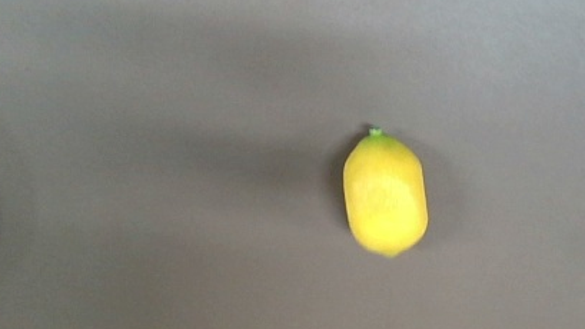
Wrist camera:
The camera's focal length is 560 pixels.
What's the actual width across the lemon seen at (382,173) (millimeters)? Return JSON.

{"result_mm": 53}

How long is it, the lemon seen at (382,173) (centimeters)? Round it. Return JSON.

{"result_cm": 9}

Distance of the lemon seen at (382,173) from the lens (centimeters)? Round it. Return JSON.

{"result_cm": 37}

